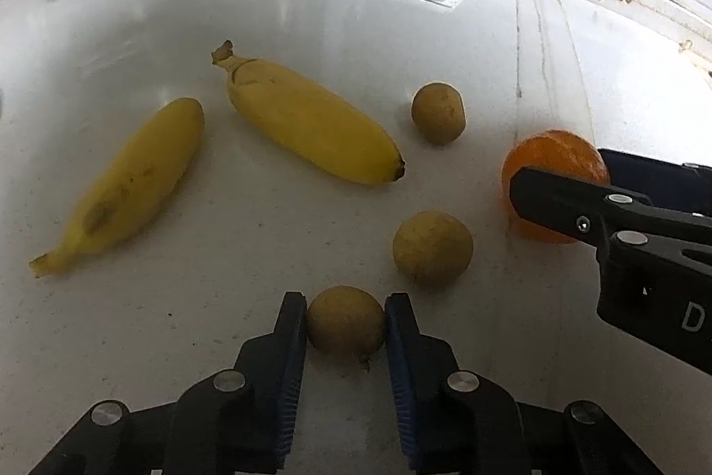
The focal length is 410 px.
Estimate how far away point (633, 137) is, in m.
0.209
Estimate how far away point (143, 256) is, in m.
0.139
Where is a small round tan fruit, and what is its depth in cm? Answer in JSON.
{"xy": [346, 326], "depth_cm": 10.9}
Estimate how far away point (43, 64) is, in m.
0.225
